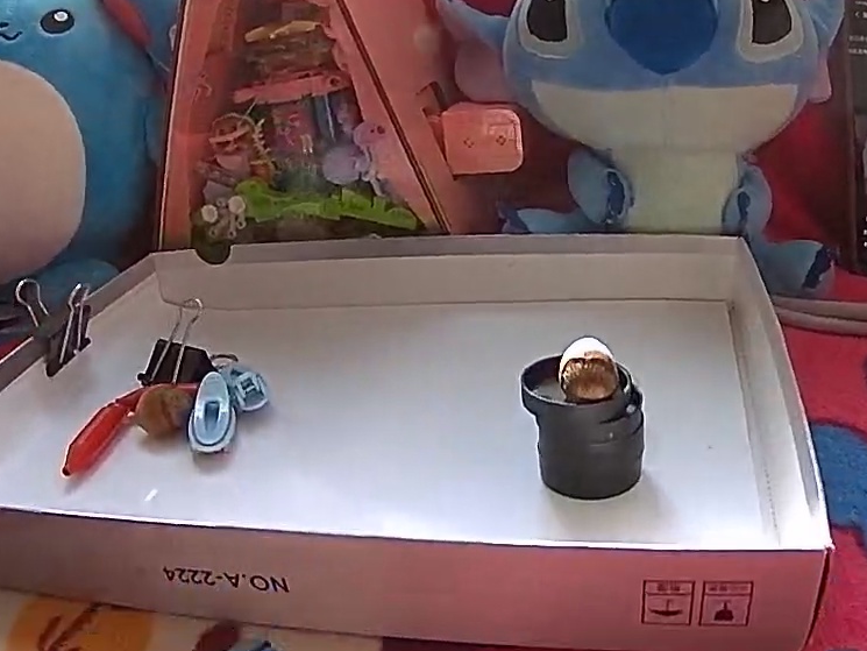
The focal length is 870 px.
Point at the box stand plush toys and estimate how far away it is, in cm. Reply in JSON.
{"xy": [652, 73], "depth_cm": 34.5}
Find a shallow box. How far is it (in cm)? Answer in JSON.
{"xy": [384, 598], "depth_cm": 21.0}
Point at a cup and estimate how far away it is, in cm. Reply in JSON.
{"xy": [588, 446], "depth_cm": 25.8}
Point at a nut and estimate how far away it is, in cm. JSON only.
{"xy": [588, 374], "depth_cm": 25.0}
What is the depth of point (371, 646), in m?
0.217
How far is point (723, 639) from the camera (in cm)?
20.6
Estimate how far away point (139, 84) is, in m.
0.397
